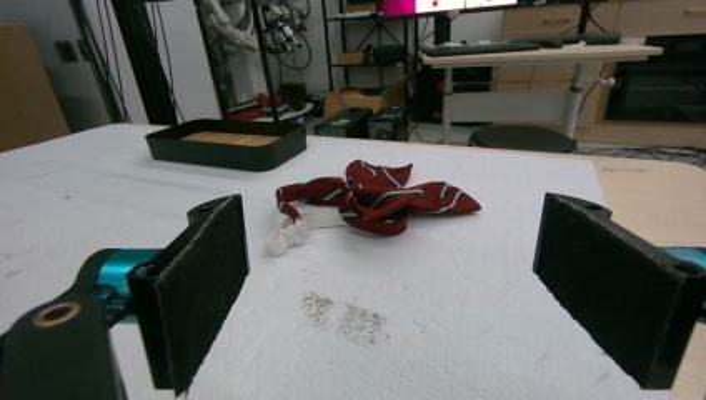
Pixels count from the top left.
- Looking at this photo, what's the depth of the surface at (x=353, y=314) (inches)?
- 7.7 in
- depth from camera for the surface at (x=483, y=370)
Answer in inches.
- 6.3 in
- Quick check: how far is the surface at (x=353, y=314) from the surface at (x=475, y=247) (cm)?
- 10.1 cm
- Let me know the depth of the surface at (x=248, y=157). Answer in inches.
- 15.6 in
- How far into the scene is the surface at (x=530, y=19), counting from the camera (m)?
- 2.159 m
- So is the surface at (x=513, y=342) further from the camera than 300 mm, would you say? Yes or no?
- No
